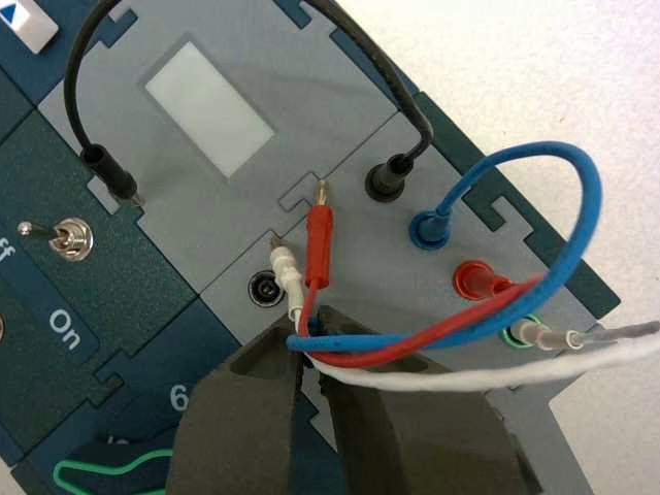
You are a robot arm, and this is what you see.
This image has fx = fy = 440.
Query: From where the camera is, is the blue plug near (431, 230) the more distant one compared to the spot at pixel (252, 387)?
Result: yes
